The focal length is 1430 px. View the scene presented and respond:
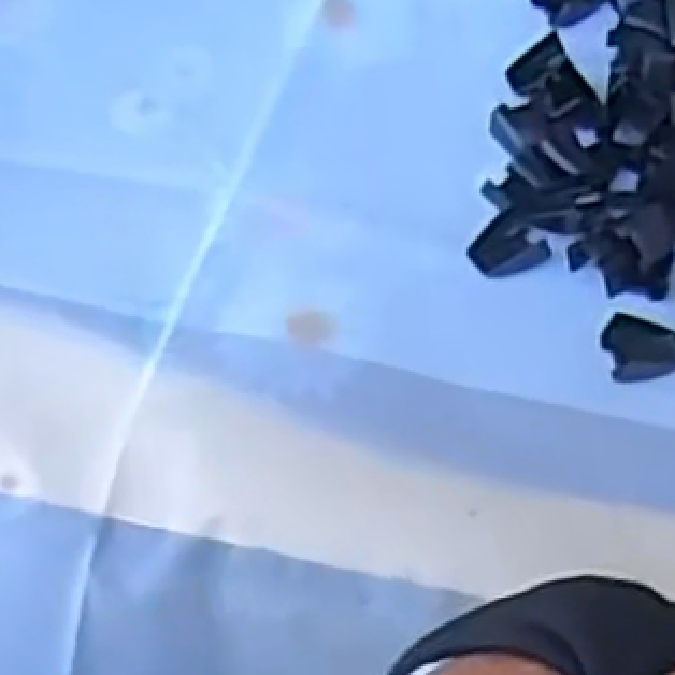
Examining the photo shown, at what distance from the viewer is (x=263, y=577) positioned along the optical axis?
0.40 metres

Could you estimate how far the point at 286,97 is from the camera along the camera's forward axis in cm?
49.1

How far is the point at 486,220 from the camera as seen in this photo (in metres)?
0.45

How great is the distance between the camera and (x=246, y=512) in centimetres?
40.3

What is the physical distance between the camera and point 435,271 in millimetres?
442

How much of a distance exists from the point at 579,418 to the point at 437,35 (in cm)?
16.1

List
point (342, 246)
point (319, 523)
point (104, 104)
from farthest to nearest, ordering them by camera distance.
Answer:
point (104, 104)
point (342, 246)
point (319, 523)

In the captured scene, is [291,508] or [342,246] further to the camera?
[342,246]

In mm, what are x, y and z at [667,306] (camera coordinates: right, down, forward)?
(99, -9, 426)

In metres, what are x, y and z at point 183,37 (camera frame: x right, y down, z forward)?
(-0.053, -0.104, 0.511)

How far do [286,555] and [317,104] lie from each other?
16.5 cm

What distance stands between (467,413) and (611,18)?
164 millimetres

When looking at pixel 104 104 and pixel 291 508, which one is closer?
pixel 291 508

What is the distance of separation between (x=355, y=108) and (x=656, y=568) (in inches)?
7.49

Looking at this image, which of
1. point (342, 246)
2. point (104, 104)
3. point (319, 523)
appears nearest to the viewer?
point (319, 523)

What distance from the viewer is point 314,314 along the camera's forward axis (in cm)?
43.4

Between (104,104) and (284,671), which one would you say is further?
(104,104)

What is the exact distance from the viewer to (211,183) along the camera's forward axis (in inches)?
18.48

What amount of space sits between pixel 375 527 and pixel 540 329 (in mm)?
80

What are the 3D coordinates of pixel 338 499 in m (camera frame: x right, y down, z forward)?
(0.000, 0.046, 0.402)

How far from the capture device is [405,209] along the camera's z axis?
1.499ft

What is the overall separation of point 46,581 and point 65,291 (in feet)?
0.31

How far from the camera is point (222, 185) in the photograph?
1.538 ft
